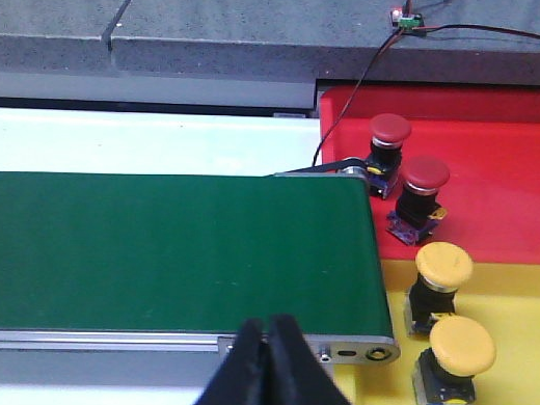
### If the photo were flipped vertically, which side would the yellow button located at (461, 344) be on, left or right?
Right.

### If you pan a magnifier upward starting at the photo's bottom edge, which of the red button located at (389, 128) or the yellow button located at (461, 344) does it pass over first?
The yellow button.

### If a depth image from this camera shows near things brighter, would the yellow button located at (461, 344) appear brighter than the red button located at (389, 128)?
Yes.

